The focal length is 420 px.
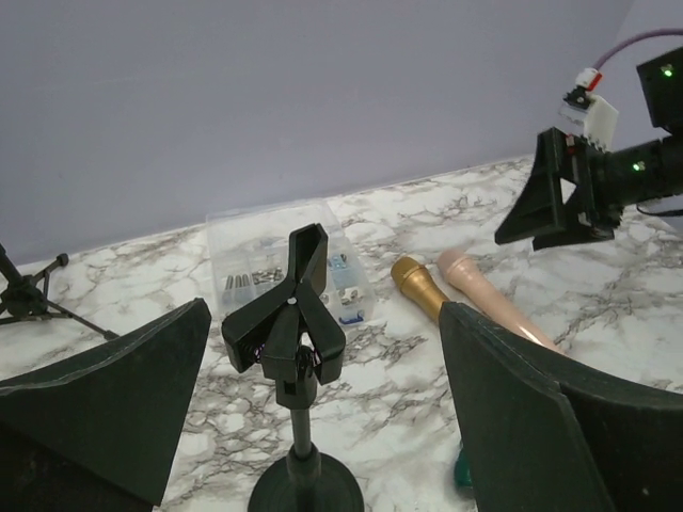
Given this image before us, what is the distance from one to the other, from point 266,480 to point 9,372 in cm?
33.4

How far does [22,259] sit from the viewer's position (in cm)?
60.9

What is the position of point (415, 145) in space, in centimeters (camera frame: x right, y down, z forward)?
(13.2, -21.4, 77.3)

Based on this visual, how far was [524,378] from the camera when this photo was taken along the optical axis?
8.3 centimetres

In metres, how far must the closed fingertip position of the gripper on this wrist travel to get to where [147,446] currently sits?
0.069

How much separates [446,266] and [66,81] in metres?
0.532

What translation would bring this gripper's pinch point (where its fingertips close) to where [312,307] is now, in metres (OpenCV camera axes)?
(-0.007, 0.001, 0.031)

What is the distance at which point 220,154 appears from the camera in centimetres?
62.9

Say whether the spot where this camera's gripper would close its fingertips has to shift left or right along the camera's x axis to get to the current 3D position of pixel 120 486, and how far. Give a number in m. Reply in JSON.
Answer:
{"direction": "left", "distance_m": 0.042}

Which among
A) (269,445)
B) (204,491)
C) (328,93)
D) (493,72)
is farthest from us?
(493,72)

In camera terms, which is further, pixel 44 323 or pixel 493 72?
pixel 493 72

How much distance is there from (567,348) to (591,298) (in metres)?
0.115

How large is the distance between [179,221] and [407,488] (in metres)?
0.513

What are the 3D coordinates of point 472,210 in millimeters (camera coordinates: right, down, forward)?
(230, -91, 753)

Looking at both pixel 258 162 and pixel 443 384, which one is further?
pixel 258 162

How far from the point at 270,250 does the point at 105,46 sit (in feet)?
1.083

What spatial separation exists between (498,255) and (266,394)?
421 millimetres

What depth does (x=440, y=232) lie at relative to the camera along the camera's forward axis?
70.5 cm

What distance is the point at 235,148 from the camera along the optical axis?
635 millimetres

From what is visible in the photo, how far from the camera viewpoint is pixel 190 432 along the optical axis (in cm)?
44.3

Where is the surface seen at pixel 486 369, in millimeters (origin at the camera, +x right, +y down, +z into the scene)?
(35, 27, 104)

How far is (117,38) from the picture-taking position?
0.481 metres

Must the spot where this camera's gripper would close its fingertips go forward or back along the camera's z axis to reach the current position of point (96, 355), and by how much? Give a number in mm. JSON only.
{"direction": "back", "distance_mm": 55}

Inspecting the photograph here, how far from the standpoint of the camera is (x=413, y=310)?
57.9 centimetres

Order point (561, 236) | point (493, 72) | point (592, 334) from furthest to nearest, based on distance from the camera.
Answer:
1. point (493, 72)
2. point (592, 334)
3. point (561, 236)

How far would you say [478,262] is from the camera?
0.655m

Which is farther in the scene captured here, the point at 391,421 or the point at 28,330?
the point at 28,330
